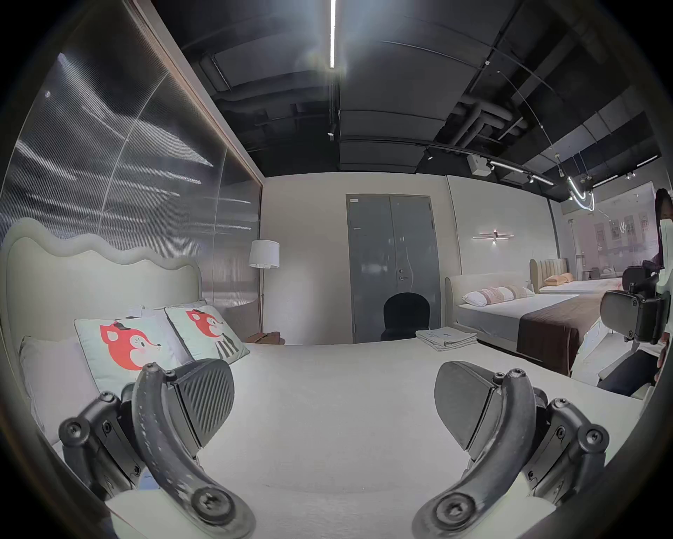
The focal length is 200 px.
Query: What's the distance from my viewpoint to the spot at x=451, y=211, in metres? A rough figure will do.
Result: 3.02 metres
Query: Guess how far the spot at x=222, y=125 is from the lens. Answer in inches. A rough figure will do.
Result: 61 inches
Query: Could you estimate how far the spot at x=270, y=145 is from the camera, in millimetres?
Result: 3170 millimetres
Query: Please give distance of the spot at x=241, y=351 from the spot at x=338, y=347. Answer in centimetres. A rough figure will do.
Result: 61 centimetres
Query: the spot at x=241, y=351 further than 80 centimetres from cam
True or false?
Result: true
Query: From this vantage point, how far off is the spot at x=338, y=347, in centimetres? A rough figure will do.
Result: 124 centimetres
